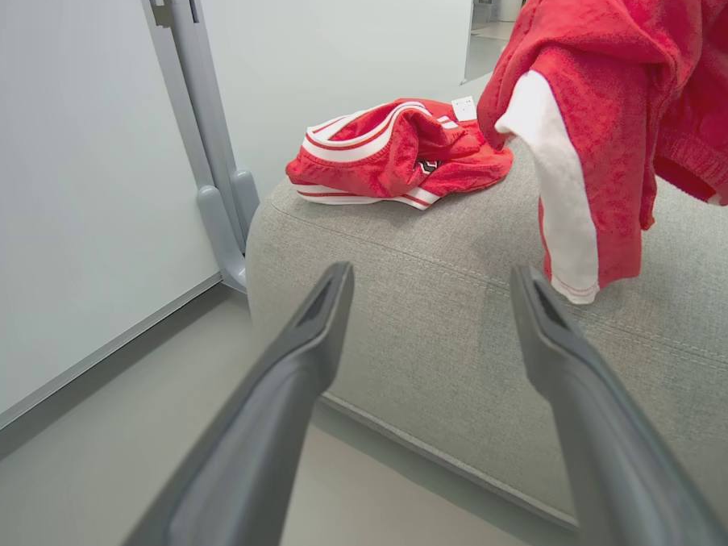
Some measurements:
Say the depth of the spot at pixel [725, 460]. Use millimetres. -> About 243 millimetres from the camera.
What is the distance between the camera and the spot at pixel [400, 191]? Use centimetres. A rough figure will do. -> The camera is 33 centimetres from the spot at pixel [400, 191].
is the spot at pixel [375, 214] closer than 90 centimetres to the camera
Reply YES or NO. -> YES.
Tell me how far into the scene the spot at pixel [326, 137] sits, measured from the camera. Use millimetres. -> Close to 345 millimetres.
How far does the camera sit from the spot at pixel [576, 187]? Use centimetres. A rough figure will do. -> 18 centimetres.
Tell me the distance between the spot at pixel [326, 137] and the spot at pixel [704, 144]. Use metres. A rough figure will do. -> Roughly 0.27 metres.
